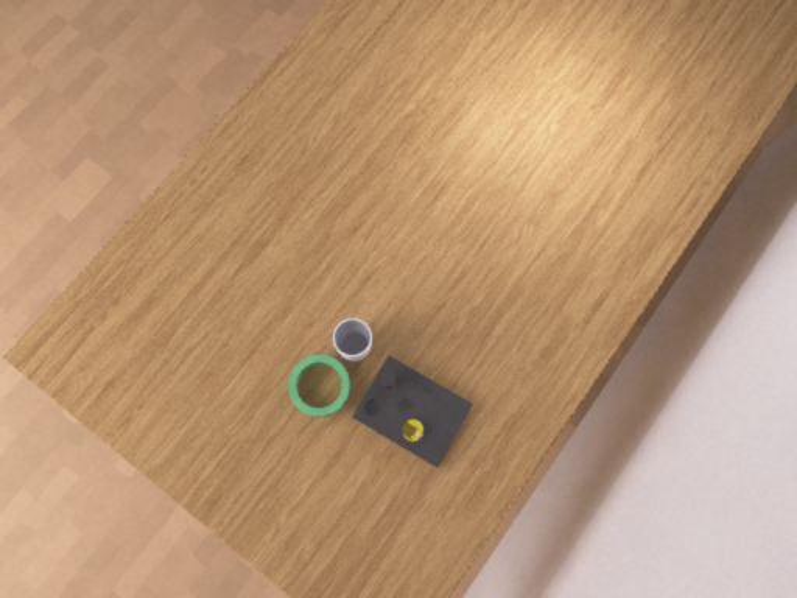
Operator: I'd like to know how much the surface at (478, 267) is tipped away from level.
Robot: 0°
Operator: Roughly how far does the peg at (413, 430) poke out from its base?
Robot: 0.7 centimetres
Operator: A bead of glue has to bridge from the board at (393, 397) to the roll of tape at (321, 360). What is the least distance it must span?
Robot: 2.3 centimetres
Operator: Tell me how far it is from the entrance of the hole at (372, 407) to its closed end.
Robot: 0.6 centimetres
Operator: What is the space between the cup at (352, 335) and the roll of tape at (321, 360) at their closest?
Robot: 1.1 centimetres
